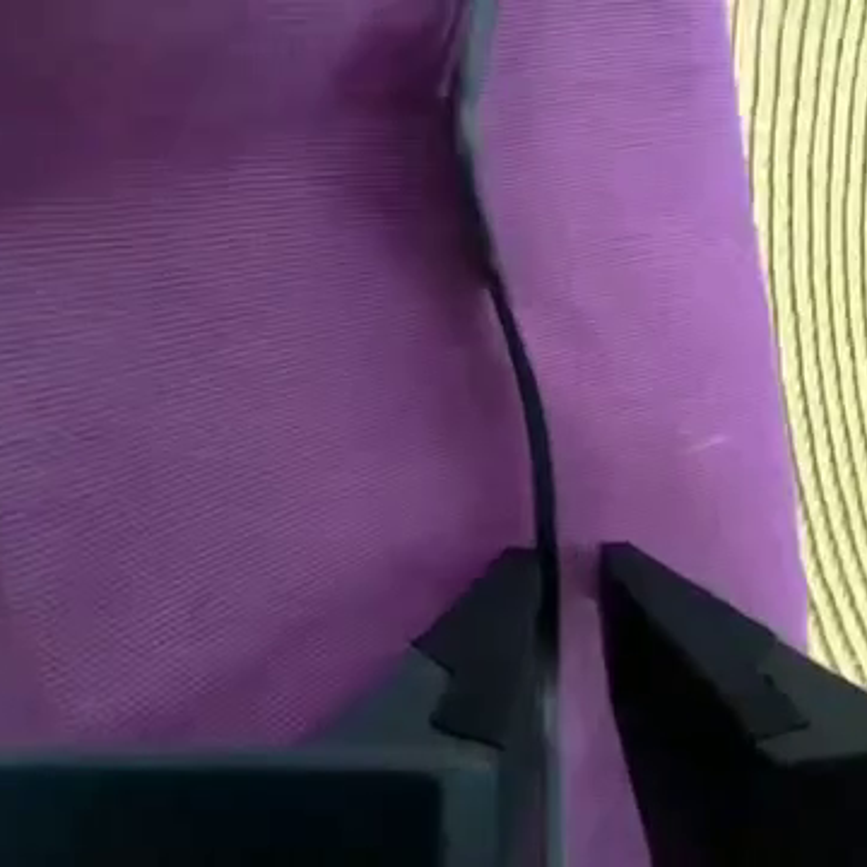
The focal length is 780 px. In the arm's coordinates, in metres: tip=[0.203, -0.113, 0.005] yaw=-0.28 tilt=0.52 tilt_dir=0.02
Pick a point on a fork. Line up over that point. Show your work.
Fork: pixel (540, 468)
Spot straight below the gripper: (543, 558)
Gap right in the picture ≈ -0.002 m
Gap up in the picture ≈ 0.014 m
Picture right, in the arm's axes = (cos(yaw), sin(yaw)) = (cos(-0.28), sin(-0.28)) = (0.961, -0.276)
Picture up, in the arm's axes = (-sin(yaw), cos(yaw)) = (0.276, 0.961)
Move = gap right × picture right + gap up × picture up = -0.002 × (0.961, -0.276) + 0.014 × (0.276, 0.961) = (0.002, 0.014) m
New position = tip + move = (0.203, -0.113) + (0.002, 0.014) = (0.205, -0.099) m
Distance to move = √(0.002² + 0.014²) = 0.014 m
Lined up already (within 0.02 m)? 0.014 < 0.02, so yes
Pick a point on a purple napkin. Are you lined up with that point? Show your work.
Purple napkin: pixel (162, 362)
Spot straight below the gripper: (543, 558)
Gap right in the picture ≈ -0.050 m
Gap up in the picture ≈ 0.032 m
Picture right, in the arm's axes = (cos(yaw), sin(yaw)) = (cos(-0.28), sin(-0.28)) = (0.961, -0.276)
Picture up, in the arm's axes = (-sin(yaw), cos(yaw)) = (0.276, 0.961)
Move = gap right × picture right + gap up × picture up = -0.050 × (0.961, -0.276) + 0.032 × (0.276, 0.961) = (-0.039, 0.045) m
New position = tip + move = (0.203, -0.113) + (-0.039, 0.045) = (0.164, -0.068) m
Distance to move = √((-0.039)² + 0.045²) = 0.060 m
Lined up (within 0.02 m)? 0.060 ≥ 0.02, so no
